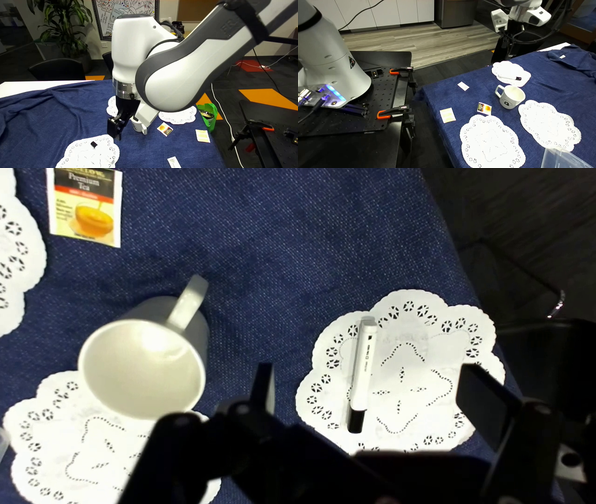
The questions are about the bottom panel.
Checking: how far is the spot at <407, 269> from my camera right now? About 34.3cm.
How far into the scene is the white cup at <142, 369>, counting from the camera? 32.8cm or so.
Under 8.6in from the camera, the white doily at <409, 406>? No
